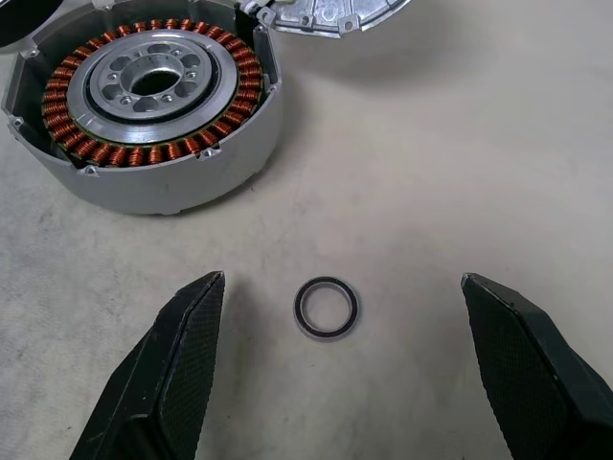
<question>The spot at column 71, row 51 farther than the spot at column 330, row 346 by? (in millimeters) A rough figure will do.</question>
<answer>30mm</answer>
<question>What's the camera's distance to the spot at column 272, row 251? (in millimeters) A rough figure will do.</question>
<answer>123mm</answer>
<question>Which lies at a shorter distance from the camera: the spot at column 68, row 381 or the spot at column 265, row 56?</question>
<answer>the spot at column 68, row 381</answer>
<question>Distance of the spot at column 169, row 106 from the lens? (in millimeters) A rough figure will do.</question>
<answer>120mm</answer>
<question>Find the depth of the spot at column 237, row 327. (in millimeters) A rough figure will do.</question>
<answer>111mm</answer>
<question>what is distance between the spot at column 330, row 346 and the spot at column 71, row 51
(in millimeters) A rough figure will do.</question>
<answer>141mm</answer>
